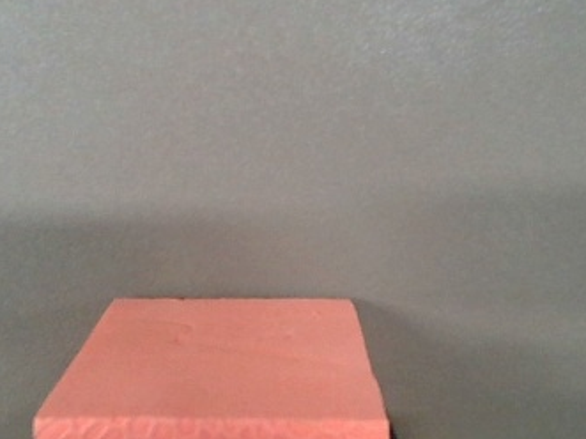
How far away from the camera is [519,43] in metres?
0.165

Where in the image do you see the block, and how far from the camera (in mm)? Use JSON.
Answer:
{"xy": [213, 381], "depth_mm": 128}

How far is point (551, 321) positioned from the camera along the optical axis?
17.6cm

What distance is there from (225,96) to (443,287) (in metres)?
0.072

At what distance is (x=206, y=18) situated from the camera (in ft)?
0.530

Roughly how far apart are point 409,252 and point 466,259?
14mm

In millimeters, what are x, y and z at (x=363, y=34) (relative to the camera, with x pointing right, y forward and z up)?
(17, 164, 44)

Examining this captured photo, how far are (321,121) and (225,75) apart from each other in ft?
0.084

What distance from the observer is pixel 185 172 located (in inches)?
6.56

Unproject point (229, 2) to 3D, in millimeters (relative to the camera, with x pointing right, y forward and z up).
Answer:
(-15, 161, 52)

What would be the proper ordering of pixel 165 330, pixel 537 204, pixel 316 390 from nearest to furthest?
pixel 316 390 → pixel 165 330 → pixel 537 204

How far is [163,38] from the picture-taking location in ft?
0.531

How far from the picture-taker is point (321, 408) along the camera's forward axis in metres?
0.121

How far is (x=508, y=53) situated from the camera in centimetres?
16.6

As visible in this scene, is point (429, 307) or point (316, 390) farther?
point (429, 307)

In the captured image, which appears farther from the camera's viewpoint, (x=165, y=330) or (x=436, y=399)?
(x=436, y=399)

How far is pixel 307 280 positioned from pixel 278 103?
44mm

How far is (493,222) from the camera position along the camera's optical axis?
17.2 centimetres
